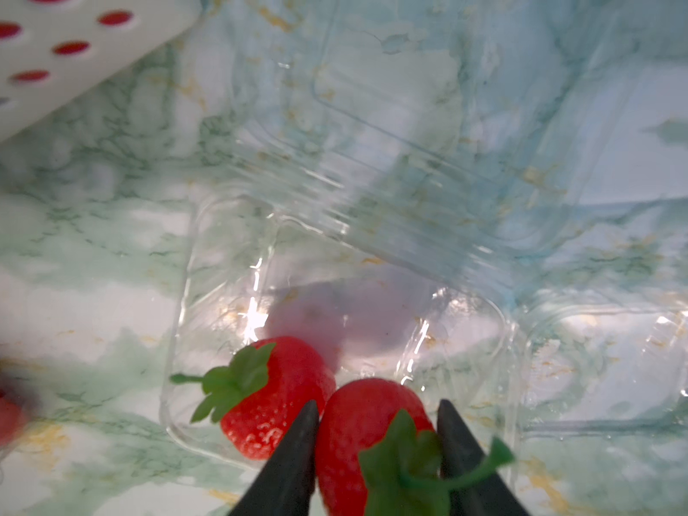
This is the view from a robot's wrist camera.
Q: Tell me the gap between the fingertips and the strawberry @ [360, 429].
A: I estimate 2.0 centimetres.
